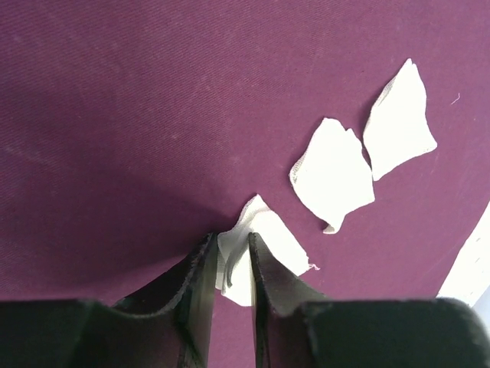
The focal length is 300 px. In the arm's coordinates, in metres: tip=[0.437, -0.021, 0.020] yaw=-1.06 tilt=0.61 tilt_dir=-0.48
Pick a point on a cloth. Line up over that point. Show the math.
Cloth: at (274, 241)
Going straight down, the gripper lands at: (233, 235)
Error right in the picture ≈ 0.025 m
Error up in the picture ≈ -0.013 m
Picture right, in the arm's axes = (cos(yaw), sin(yaw)) = (cos(-1.06), sin(-1.06)) = (0.489, -0.872)
Picture up, in the arm's axes = (-sin(yaw), cos(yaw)) = (0.872, 0.489)
Move = error right * picture right + error up * picture up = 0.025 * (0.489, -0.872) + (-0.013) * (0.872, 0.489) = (0.001, -0.028) m
New position = tip + move = (0.437, -0.021) + (0.001, -0.028) = (0.438, -0.049) m
Length of the move = sqrt(0.001^2 + (-0.028)^2) = 0.028 m
Lined up before moving (within 0.02 m)? 0.028 >= 0.02, so no
